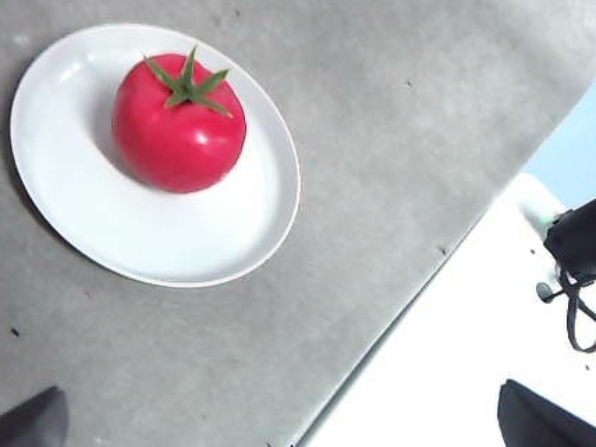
depth to the tomato at (x=180, y=121): 35.6 centimeters
Vertical gripper aim correction toward the tomato at (x=180, y=121) (wrist cam): up
left or right from the fingertips to the tomato at (x=180, y=121): left
the plate at (x=208, y=237) depth along approach from the fingertips: 28.3 centimeters
